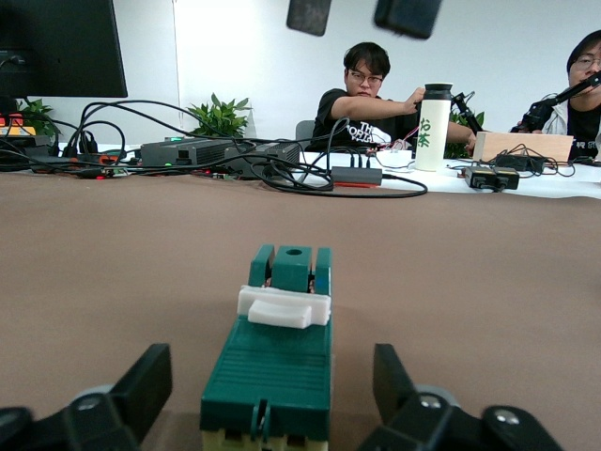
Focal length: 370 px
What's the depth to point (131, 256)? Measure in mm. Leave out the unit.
310
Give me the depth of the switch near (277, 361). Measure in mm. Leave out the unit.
136
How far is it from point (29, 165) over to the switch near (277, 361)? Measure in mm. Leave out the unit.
786
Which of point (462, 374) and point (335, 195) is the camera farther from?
point (335, 195)
